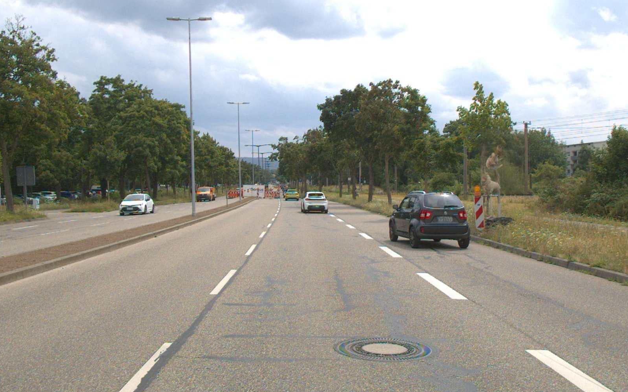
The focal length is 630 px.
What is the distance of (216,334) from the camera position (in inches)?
276

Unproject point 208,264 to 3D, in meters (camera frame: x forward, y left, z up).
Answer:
(13.72, 2.29, -1.40)

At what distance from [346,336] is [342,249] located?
10.1 meters

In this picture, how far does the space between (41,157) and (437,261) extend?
202ft

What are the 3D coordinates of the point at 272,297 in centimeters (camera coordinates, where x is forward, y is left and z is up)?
(938, 61, -143)

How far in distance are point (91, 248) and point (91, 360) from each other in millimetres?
10428

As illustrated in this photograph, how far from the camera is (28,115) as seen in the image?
40.0m

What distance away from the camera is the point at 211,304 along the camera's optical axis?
8869 mm

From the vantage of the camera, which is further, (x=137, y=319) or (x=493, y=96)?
(x=493, y=96)

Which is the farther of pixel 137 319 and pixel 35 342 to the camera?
pixel 137 319

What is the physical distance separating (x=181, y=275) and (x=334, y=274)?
2.84 metres

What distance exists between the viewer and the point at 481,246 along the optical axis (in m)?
18.6

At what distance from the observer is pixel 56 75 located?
1629 inches

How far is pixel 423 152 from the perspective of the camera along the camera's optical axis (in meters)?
36.1

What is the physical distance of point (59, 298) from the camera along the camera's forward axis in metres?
9.39

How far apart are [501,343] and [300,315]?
258cm

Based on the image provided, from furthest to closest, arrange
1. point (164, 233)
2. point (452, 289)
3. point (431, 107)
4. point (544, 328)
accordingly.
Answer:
point (431, 107), point (164, 233), point (452, 289), point (544, 328)

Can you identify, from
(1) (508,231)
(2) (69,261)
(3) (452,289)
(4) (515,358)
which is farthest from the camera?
(1) (508,231)

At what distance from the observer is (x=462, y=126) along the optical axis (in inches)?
994

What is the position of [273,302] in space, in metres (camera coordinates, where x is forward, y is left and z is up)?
(9.03, 0.57, -1.45)

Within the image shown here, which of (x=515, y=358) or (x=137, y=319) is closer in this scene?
(x=515, y=358)

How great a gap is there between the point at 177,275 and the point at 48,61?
35.4 meters

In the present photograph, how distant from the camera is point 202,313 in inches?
326
